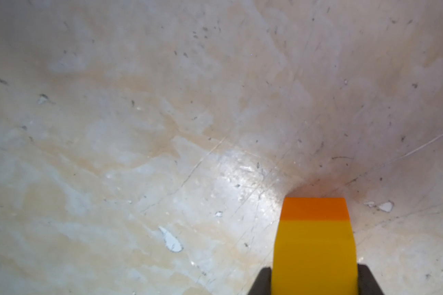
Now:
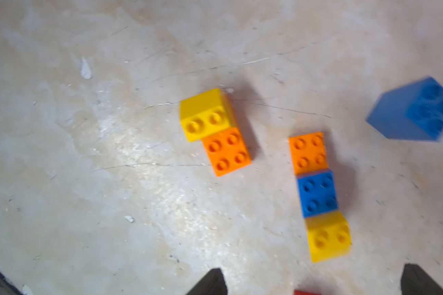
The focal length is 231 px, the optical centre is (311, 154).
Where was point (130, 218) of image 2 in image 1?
out of view
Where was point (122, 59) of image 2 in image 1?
[211, 213]
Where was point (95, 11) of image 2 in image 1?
[146, 157]
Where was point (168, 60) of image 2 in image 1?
[277, 192]
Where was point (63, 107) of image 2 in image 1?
[166, 290]
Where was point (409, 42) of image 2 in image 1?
out of view
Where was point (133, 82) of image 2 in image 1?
[237, 238]
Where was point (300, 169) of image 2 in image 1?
out of view
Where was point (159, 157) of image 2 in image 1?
out of view
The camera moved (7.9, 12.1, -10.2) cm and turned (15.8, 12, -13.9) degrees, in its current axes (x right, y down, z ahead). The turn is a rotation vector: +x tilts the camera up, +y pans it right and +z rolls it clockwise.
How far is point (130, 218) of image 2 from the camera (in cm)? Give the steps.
Match in image 1: out of view, so can't triangulate
Estimated depth ≈ 21.1 cm
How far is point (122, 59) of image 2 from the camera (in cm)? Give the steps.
Match in image 1: (211, 213)
Lens distortion: small, but non-square pixels can throw off triangulation
Estimated depth ≈ 20.1 cm
